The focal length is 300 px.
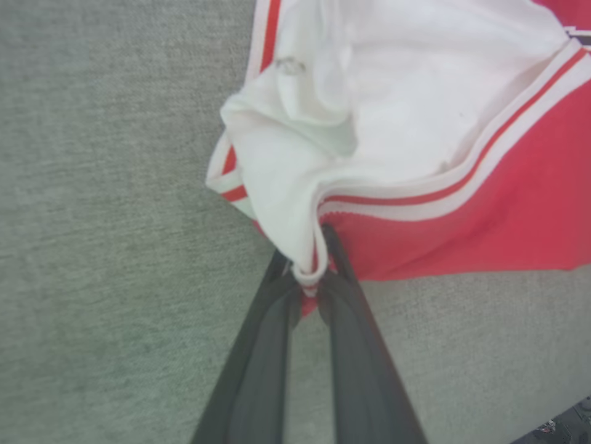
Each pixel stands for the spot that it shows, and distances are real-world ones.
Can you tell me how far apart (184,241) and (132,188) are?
0.024 m

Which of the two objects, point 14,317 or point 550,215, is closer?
point 14,317

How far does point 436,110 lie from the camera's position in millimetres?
107

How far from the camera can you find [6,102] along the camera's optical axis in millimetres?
97

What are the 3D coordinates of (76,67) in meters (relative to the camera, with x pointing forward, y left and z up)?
(0.100, 0.071, 0.050)

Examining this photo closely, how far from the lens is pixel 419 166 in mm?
105

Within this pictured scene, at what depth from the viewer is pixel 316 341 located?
12.0 cm

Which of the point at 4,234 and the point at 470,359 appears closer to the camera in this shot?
the point at 4,234

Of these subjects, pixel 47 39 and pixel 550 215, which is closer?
pixel 47 39

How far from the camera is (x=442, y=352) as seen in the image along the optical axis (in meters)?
0.135

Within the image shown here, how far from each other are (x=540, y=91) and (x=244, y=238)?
0.130 metres

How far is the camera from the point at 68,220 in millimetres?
101

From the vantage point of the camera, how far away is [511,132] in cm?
10.8

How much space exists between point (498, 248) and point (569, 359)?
100 mm

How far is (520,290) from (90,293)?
0.184 meters

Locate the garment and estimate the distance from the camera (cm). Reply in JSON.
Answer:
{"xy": [486, 185], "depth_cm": 11.2}

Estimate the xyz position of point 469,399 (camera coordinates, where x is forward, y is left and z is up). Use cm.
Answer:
(14.2, -8.6, -8.9)

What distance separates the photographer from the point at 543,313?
146mm
